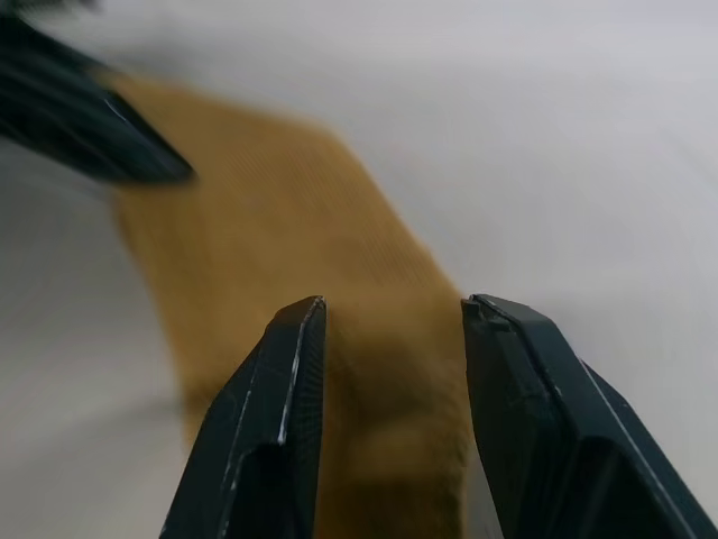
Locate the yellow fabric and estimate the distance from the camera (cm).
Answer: (337, 270), 11.8 centimeters
